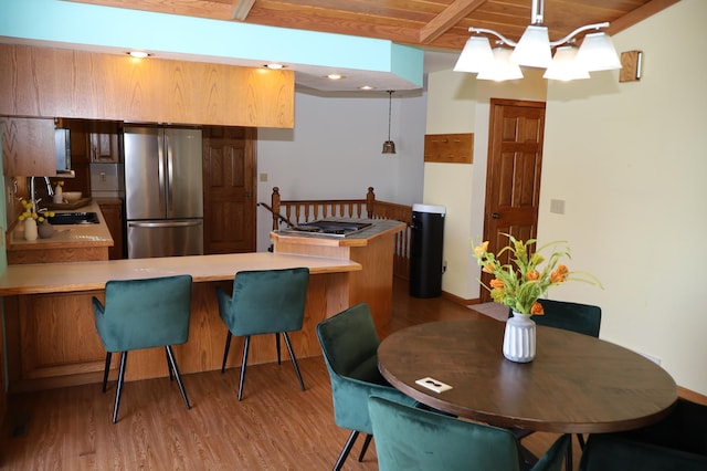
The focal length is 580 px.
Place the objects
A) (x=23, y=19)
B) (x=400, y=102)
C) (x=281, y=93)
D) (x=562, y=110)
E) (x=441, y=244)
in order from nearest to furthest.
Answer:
(x=23, y=19), (x=281, y=93), (x=562, y=110), (x=441, y=244), (x=400, y=102)

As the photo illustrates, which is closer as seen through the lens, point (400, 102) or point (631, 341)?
point (631, 341)

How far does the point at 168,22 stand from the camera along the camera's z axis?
11.0 feet

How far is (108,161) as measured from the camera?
7070 millimetres

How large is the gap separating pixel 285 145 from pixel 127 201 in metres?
2.29

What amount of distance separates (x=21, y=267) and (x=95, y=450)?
1403mm

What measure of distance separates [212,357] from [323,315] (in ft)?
2.88

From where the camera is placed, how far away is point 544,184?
4934mm

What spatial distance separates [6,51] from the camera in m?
3.24

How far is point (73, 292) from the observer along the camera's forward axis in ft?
11.8

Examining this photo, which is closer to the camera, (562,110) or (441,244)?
(562,110)

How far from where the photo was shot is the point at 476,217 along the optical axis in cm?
595

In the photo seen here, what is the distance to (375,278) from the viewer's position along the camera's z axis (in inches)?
192

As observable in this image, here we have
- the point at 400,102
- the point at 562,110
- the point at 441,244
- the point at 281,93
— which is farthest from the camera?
the point at 400,102

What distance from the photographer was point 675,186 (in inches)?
151

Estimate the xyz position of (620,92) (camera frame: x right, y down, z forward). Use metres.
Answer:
(1.94, -1.04, 4.19)

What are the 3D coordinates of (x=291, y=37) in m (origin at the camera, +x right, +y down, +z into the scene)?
(-0.40, -1.28, 3.71)

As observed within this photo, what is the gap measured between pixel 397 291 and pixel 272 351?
2.50 meters

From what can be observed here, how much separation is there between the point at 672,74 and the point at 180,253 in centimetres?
549

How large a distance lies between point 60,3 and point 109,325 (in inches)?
69.9

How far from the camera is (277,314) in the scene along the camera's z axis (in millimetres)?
3559

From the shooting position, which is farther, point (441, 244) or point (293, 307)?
point (441, 244)

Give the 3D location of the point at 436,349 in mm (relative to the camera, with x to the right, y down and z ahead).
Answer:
(357, 490, 2463)
